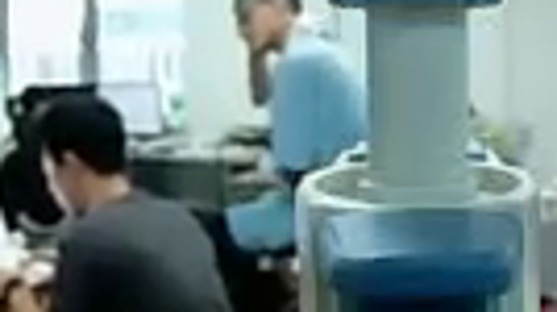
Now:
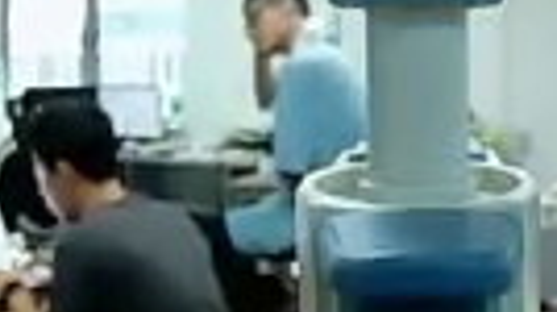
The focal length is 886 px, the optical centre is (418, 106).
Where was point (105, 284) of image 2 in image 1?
[108, 282]
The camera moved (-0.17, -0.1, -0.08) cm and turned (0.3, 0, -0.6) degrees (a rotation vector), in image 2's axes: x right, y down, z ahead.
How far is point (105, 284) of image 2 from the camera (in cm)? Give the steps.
Match in image 1: (108, 282)
Lens distortion: too large to triangulate
Depth ≈ 169.4 cm
